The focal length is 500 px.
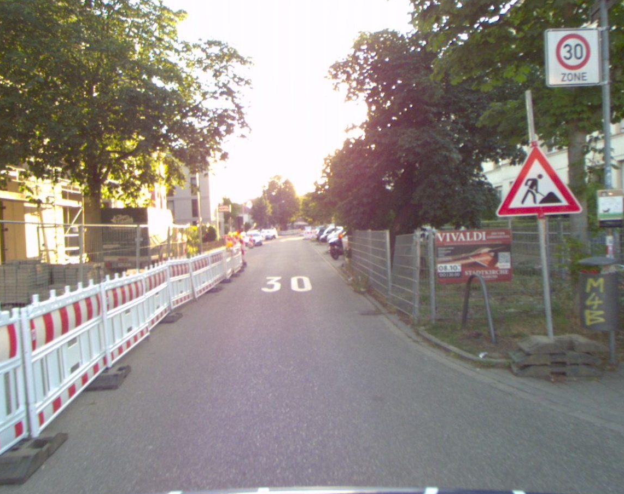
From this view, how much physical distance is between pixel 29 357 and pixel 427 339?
5.63 meters

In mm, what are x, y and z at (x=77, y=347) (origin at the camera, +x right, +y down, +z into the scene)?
(-2419, 1026, 4899)

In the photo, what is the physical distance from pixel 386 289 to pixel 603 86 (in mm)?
6246

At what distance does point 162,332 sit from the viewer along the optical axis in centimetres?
912

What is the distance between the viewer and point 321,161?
45141mm

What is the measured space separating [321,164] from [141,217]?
94.6 feet

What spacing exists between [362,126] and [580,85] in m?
9.27

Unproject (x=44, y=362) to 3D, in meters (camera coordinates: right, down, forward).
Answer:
(-2.27, 0.97, 4.00)

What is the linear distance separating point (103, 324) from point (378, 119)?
11053 millimetres

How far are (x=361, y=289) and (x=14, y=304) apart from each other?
8.61 metres

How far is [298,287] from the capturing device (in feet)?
49.6

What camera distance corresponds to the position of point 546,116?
7179 millimetres

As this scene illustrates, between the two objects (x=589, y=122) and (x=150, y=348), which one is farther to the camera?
(x=150, y=348)

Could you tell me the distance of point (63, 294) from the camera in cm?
1128

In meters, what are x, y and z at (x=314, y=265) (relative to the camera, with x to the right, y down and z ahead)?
(-0.03, 0.87, 23.70)

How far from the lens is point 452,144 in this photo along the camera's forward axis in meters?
12.6

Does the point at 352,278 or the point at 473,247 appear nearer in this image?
the point at 473,247

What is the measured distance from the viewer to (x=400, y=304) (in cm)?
974

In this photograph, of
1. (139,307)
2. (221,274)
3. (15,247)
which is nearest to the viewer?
(139,307)

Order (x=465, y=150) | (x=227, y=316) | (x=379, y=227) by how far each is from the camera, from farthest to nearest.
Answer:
1. (x=379, y=227)
2. (x=465, y=150)
3. (x=227, y=316)

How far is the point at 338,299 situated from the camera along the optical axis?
499 inches

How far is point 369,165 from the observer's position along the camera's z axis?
14.6 meters

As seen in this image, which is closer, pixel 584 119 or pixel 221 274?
pixel 584 119
